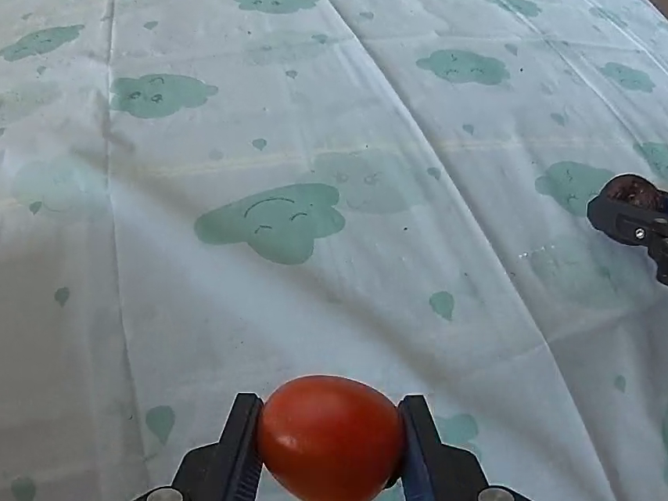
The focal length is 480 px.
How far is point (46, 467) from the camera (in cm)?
14.8
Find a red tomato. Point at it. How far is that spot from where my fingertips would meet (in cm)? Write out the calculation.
Where the fingertips would meet: pixel (330, 412), depth ≈ 13.1 cm
Red tomato: pixel (328, 434), depth ≈ 9.8 cm
Forward = object depth - fingertip depth = 9.8 - 13.1 = -3.3 cm
Right of the fingertips ≈ -0.1 cm
Down from the fingertips ≈ -0.4 cm
Distance = √(forward² + right² + down²) = √((-3.3)² + (-0.1)² + (-0.4)²) = 3.3 cm
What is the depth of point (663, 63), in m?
0.394
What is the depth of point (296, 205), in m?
0.223
